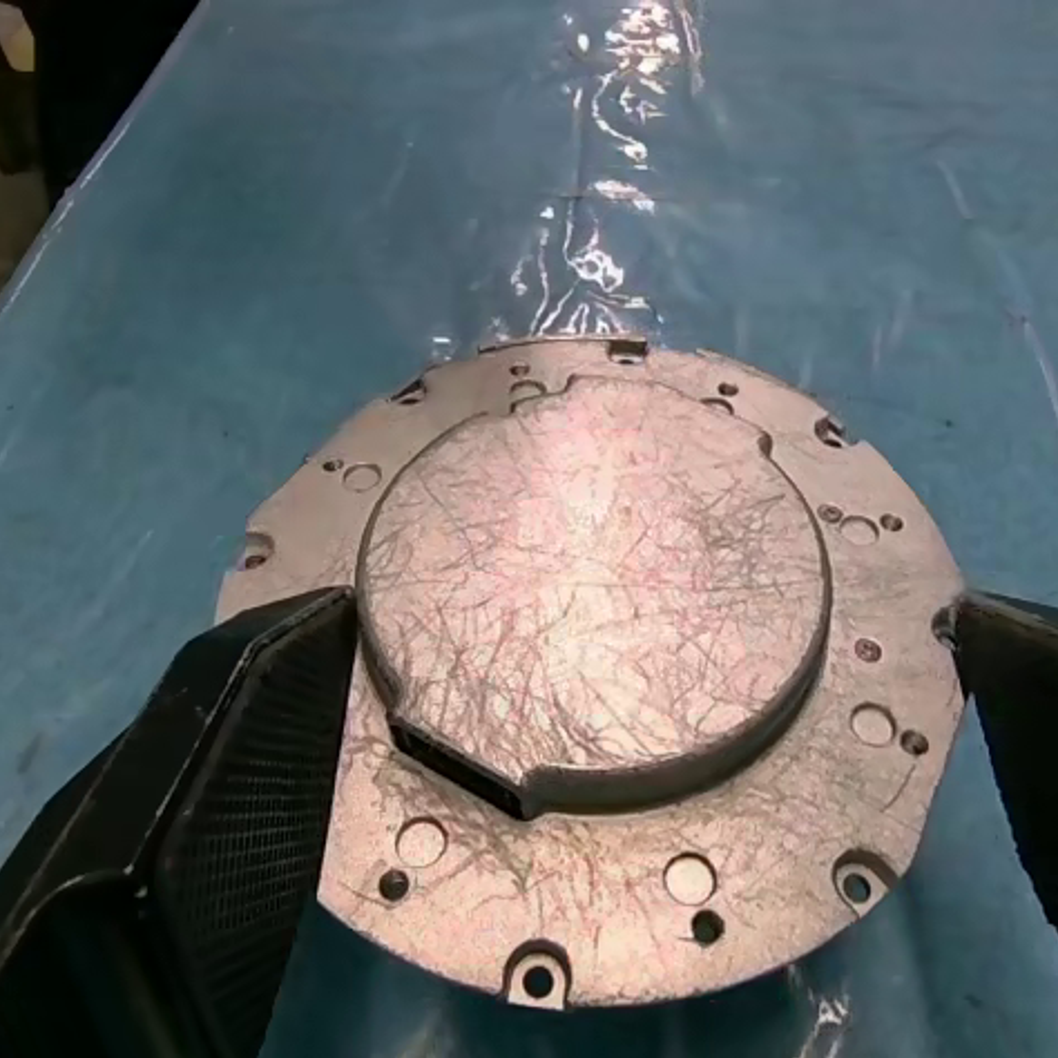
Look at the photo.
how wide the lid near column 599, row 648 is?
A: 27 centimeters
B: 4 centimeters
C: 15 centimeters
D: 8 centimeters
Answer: D: 8 centimeters
